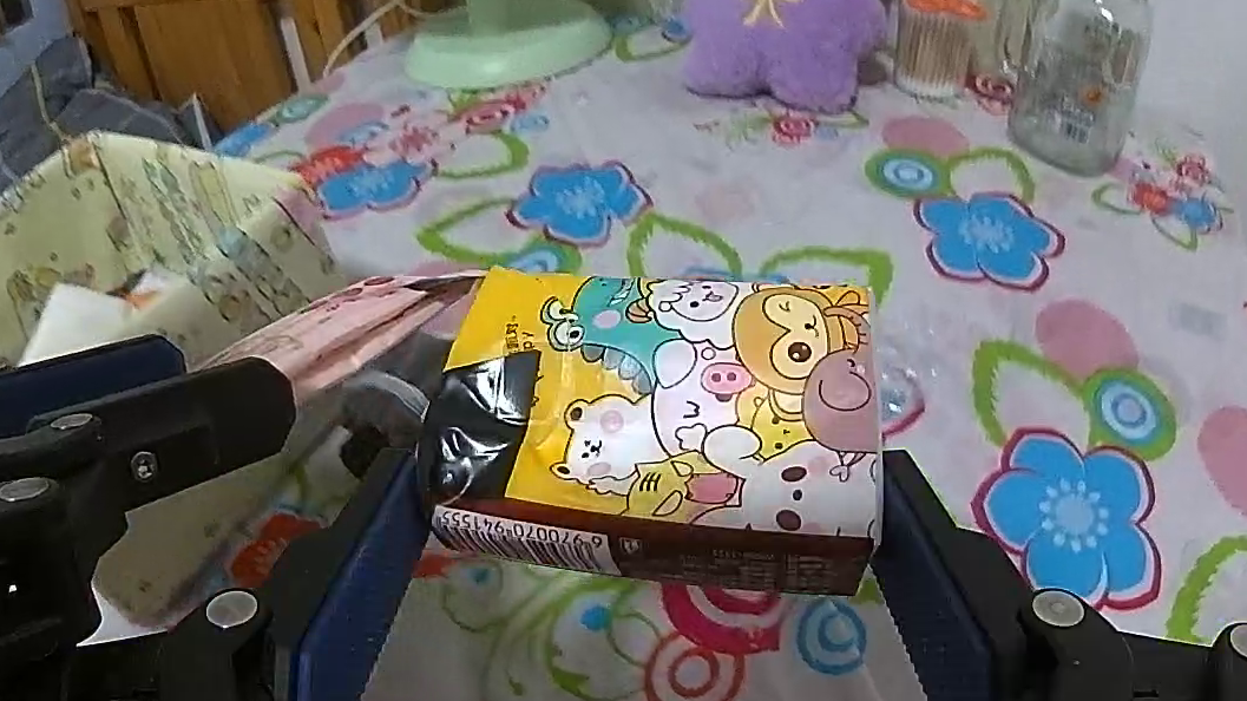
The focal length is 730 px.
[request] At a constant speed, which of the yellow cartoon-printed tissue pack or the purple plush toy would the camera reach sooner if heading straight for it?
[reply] The yellow cartoon-printed tissue pack.
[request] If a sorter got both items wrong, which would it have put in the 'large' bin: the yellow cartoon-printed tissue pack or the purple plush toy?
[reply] The yellow cartoon-printed tissue pack.
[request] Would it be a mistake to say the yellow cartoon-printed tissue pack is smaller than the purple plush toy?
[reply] No.
